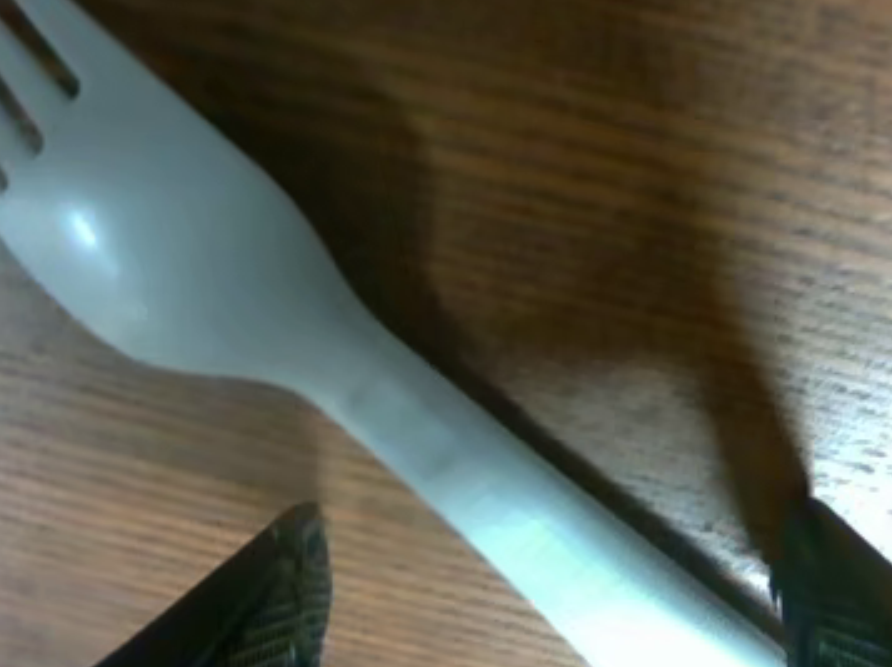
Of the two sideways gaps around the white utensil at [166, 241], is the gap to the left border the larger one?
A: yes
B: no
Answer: B
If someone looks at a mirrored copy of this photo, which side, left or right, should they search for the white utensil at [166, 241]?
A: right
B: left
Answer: A
